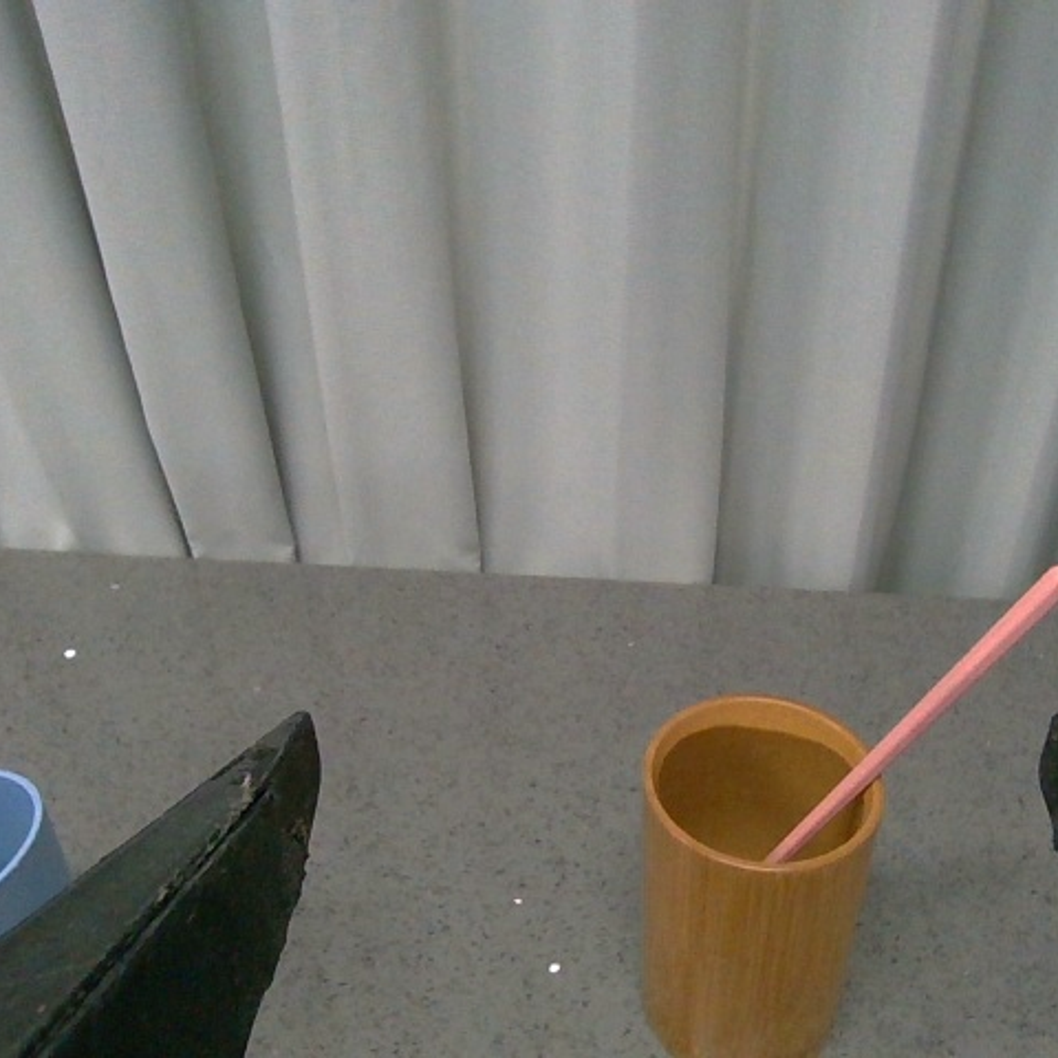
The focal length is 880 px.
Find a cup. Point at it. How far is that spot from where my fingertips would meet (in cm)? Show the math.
Where the fingertips would meet: pixel (660, 736), depth ≈ 10.0 cm
Cup: pixel (746, 935), depth ≈ 29.4 cm
Ahead = object depth − fingertip depth = 29.4 − 10.0 = 19.4 cm
Right of the fingertips ≈ 4.4 cm
Down from the fingertips ≈ 11.1 cm
Total distance = √(ahead² + right² + down²) = √(19.4² + 4.4² + 11.1²) = 22.8 cm
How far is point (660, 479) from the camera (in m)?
0.60
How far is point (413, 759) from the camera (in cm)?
49.0
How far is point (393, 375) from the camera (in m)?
0.57
